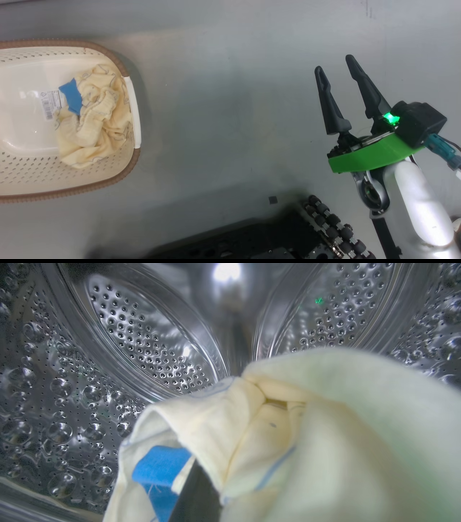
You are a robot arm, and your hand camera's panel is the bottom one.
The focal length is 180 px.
**Question:** camera to the surface at 301,343 distance pls
A: 13cm B: 6cm C: 3cm D: 29cm
**Answer:** D

